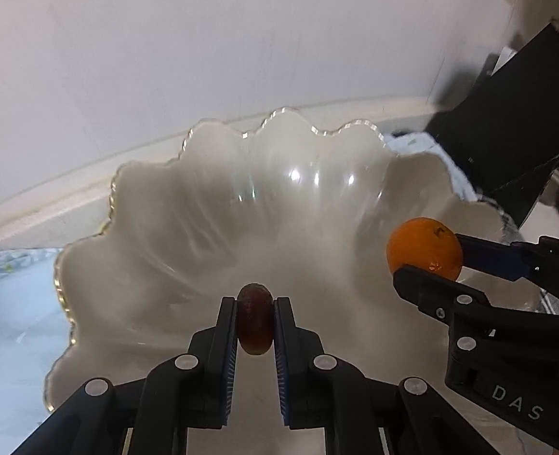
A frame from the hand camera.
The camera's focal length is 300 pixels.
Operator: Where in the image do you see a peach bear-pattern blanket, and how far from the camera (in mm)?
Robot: This photo doesn't show any peach bear-pattern blanket.
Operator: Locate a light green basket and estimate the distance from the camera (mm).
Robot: This image doesn't seem to have a light green basket in it.
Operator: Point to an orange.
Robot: <425, 248>
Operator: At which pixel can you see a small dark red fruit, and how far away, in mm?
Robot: <255, 325>, 112 mm
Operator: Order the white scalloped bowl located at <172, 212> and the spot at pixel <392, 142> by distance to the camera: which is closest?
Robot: Comparing the white scalloped bowl located at <172, 212> and the spot at pixel <392, 142>, the smaller distance from the camera belongs to the white scalloped bowl located at <172, 212>.
